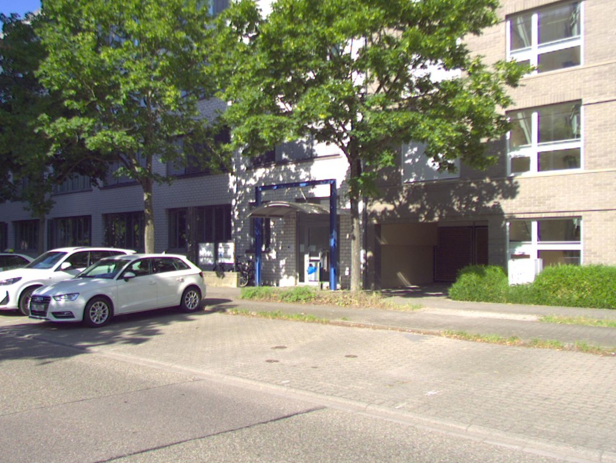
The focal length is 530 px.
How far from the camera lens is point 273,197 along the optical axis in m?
22.1

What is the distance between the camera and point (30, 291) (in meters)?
10.6

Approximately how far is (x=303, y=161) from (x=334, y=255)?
15.0ft

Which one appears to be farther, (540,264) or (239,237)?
(239,237)

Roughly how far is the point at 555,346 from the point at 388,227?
12272 millimetres

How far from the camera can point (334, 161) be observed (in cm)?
2044

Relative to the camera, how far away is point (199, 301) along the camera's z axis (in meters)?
13.0

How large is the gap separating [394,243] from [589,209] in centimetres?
718

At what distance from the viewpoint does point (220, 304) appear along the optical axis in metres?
13.1

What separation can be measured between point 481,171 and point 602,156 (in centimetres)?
321

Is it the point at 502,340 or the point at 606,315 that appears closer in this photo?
the point at 502,340

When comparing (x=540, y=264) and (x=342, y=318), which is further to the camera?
(x=540, y=264)

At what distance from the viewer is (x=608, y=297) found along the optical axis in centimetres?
1257

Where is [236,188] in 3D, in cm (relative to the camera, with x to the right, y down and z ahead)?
(-319, -183, 2334)

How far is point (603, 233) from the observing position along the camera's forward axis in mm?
15464

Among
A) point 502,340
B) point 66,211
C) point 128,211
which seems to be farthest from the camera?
point 66,211

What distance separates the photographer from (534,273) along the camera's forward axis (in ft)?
45.0

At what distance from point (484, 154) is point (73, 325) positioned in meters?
10.6

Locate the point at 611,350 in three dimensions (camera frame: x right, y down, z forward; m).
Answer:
(4.30, 1.65, 8.08)

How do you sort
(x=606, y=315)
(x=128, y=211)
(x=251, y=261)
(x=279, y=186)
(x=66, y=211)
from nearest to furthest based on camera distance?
(x=606, y=315) < (x=279, y=186) < (x=251, y=261) < (x=128, y=211) < (x=66, y=211)

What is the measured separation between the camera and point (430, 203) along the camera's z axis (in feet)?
59.8

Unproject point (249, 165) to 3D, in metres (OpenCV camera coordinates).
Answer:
(-2.60, -2.75, 23.04)

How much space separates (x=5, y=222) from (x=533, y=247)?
3443cm
